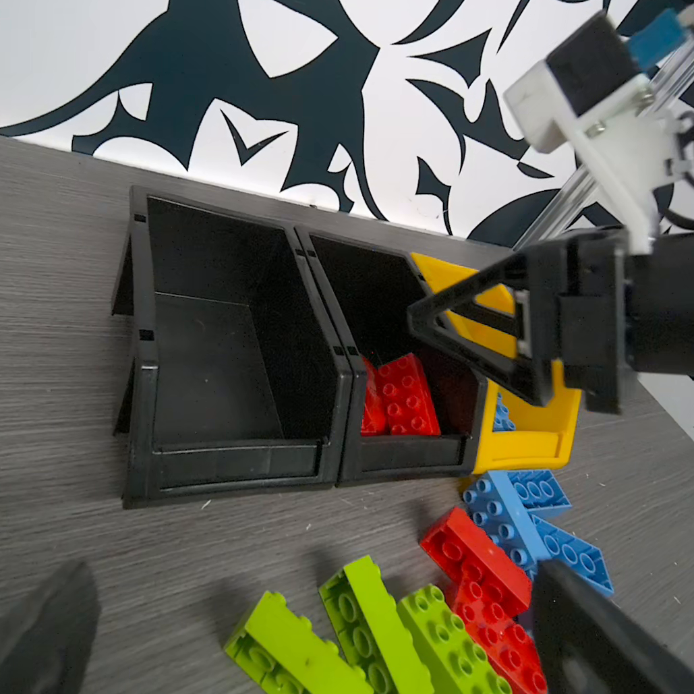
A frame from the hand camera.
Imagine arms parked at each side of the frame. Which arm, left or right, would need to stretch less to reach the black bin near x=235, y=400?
left
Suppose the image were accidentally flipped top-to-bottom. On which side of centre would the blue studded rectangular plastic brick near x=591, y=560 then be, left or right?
right
